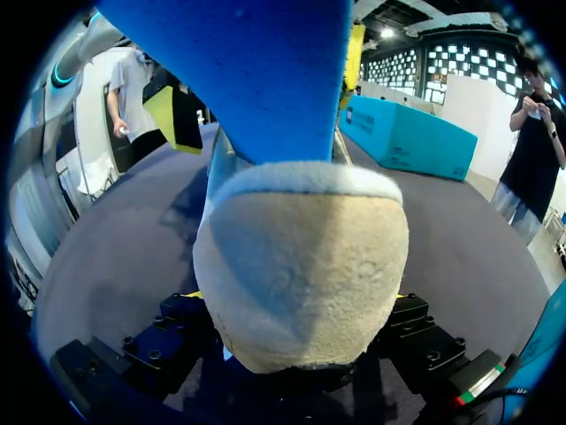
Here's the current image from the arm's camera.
depth at the teal box at <407, 137> = 29.6cm.
camera proximity point <278, 265> vs point <419, 105> = Point <278, 265>.
farther one between point <192, 189> and point <405, 160> = Point <405, 160>.
Distance (point <401, 164>, the teal box at <407, 137>) = 6.0cm.
